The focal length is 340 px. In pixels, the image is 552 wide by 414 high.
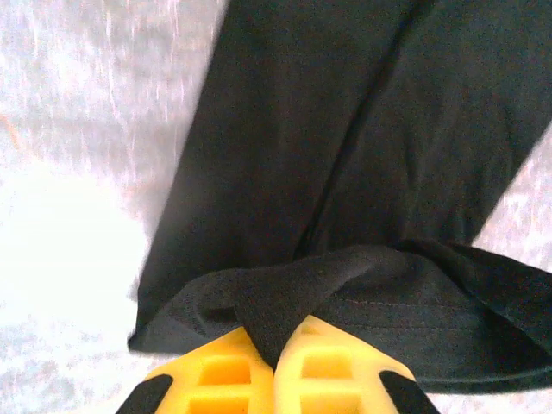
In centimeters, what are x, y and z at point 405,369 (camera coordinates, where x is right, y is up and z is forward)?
(2.5, -3.0, 6.3)

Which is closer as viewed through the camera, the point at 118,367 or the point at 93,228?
the point at 93,228

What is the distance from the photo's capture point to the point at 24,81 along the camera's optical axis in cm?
13.6

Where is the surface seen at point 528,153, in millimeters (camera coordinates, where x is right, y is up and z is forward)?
(197, 41, 258)

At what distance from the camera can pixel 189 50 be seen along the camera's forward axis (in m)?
0.15

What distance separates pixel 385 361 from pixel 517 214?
28.6cm

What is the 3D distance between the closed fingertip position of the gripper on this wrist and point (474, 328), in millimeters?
86

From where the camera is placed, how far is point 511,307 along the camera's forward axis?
0.11m

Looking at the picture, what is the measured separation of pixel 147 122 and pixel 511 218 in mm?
292

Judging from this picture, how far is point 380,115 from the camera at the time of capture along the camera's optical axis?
0.656 ft

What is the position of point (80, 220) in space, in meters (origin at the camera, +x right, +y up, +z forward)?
(-0.094, -0.006, 0.166)

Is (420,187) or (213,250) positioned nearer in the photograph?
(213,250)

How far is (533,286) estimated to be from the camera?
11.0 cm

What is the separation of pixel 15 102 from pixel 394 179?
0.674ft

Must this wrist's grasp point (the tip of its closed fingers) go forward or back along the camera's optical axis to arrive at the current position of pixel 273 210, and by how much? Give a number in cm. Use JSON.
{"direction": "forward", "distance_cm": 10.3}

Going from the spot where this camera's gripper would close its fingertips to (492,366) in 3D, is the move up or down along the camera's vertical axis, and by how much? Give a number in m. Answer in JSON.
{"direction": "down", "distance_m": 0.028}

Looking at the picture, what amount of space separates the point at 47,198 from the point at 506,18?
0.896 ft

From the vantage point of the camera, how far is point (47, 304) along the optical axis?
17.7 cm

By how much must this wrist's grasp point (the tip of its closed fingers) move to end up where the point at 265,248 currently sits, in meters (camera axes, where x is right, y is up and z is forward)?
(-0.005, 0.010, 0.111)

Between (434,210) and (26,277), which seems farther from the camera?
(434,210)

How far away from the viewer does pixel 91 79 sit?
0.14m

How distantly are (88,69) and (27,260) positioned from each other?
0.10 metres

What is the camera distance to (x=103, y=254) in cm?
17.6

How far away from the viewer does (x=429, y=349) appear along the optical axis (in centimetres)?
12.8

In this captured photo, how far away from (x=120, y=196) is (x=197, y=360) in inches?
4.73

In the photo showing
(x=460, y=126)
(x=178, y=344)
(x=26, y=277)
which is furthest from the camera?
(x=460, y=126)

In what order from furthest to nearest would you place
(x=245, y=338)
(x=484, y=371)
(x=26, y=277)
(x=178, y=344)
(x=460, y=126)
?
(x=460, y=126) → (x=178, y=344) → (x=26, y=277) → (x=484, y=371) → (x=245, y=338)
